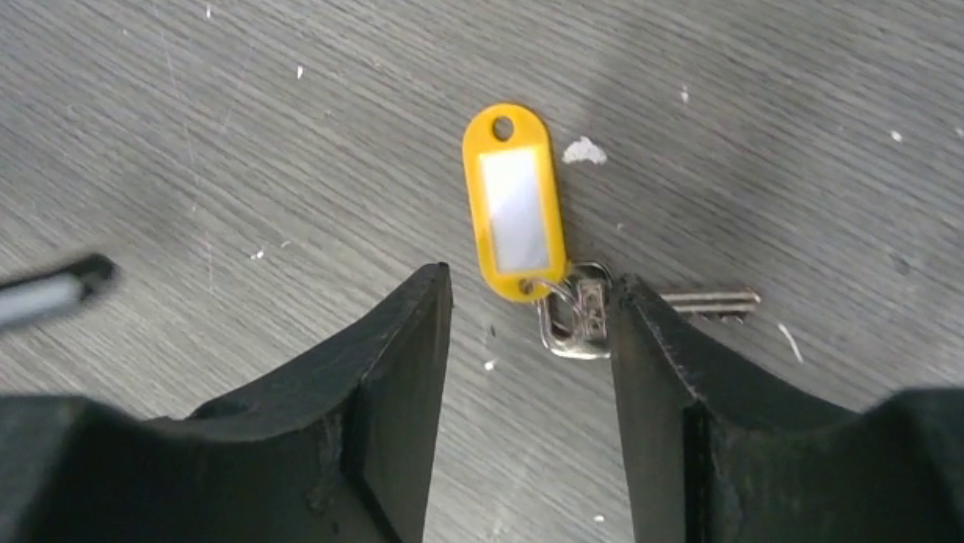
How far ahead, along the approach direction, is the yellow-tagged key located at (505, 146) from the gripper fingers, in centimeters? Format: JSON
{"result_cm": 3.5}

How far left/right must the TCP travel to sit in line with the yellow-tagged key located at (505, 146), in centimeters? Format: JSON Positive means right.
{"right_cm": -0.5}

